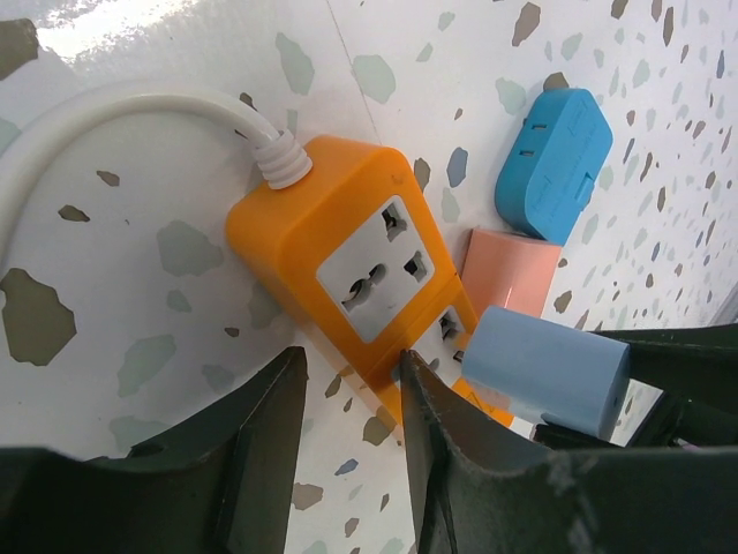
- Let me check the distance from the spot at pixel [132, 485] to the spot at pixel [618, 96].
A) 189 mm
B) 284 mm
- B
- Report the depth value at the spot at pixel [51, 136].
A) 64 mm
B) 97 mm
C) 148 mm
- B
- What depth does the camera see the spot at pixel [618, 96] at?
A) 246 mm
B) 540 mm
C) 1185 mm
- A
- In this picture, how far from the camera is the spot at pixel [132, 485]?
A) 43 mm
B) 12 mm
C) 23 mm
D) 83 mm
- A
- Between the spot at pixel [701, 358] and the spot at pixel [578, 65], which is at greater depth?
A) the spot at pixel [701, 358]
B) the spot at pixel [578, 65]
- B
